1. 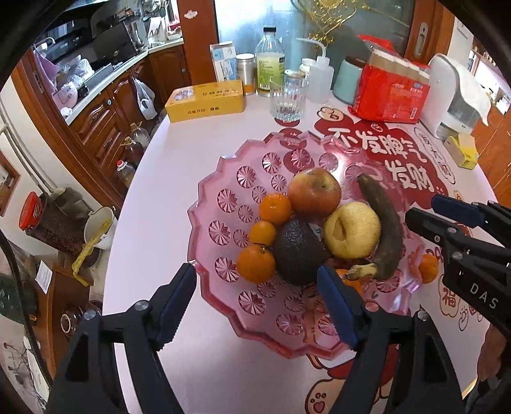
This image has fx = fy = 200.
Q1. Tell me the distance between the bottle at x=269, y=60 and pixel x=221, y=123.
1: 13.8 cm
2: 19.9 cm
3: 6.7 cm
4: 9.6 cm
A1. 2

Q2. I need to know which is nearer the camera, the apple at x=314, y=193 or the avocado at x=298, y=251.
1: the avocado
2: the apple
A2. 1

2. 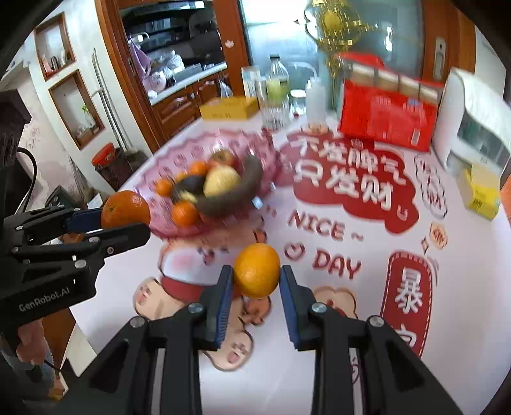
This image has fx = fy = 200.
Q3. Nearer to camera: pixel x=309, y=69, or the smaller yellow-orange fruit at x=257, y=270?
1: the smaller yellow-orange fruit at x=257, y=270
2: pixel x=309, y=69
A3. 1

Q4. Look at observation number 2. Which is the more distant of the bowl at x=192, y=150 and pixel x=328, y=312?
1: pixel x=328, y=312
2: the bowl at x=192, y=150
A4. 2

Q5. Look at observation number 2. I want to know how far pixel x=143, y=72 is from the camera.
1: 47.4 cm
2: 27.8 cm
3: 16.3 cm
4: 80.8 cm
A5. 4

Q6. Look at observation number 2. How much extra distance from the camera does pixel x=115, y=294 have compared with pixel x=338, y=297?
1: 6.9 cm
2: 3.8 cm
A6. 2

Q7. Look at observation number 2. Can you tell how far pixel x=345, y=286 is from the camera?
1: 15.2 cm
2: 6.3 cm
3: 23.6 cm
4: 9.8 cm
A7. 3

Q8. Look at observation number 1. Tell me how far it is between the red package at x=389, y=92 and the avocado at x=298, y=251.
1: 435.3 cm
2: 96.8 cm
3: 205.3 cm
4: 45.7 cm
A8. 4

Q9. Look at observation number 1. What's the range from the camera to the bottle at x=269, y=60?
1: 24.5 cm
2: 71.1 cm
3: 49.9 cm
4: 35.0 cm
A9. 4

